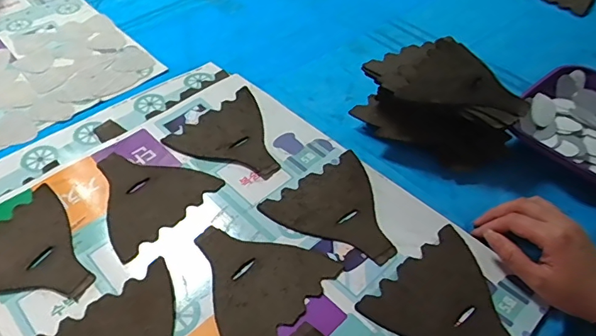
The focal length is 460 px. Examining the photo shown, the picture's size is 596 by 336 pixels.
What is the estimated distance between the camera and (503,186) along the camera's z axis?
525mm

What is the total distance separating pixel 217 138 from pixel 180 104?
8.5cm

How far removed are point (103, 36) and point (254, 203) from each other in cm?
42.0

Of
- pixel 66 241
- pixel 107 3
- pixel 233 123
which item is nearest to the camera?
pixel 66 241

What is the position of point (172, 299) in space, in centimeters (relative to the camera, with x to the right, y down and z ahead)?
(-11.4, 12.0, 41.6)

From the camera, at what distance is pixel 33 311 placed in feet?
1.345

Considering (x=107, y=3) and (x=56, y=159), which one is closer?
(x=56, y=159)

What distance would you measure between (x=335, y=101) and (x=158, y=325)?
0.367 m

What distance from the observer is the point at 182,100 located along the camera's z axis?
608 millimetres

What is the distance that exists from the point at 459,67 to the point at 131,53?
46.7 centimetres

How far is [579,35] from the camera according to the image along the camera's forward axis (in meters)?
0.806

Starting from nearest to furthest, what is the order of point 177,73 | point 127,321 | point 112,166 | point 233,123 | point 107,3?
1. point 127,321
2. point 112,166
3. point 233,123
4. point 177,73
5. point 107,3

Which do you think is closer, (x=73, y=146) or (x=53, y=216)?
(x=53, y=216)

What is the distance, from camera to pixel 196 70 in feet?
2.158

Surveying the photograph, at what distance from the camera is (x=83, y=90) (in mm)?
622

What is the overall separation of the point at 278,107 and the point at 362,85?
4.93 inches

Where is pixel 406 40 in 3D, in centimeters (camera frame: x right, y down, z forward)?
(17.8, -20.9, 75.3)

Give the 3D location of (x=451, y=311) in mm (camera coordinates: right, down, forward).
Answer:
(139, 130, 415)

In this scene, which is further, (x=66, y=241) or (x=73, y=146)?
(x=73, y=146)

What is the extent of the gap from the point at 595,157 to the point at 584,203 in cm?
6.3

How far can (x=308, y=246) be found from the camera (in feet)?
1.515

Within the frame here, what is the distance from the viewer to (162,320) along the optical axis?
404mm

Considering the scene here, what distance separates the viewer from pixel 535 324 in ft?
1.343
